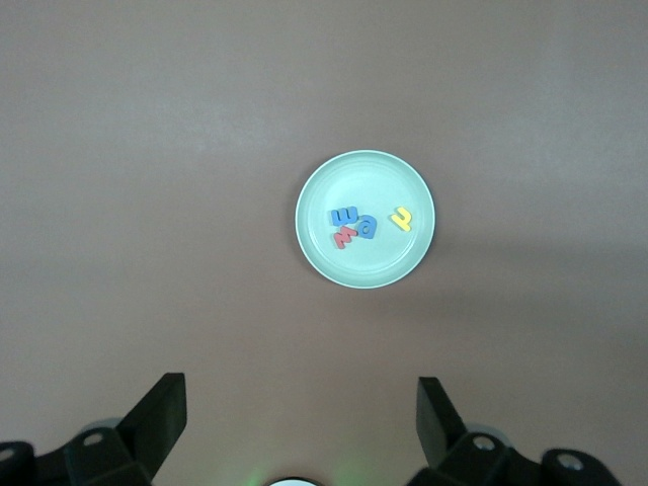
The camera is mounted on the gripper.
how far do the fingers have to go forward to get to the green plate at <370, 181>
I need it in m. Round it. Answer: 0.42 meters
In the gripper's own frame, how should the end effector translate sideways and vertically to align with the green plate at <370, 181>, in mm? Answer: 72 millimeters right and 121 millimeters up
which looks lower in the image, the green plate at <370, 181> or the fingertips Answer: the fingertips
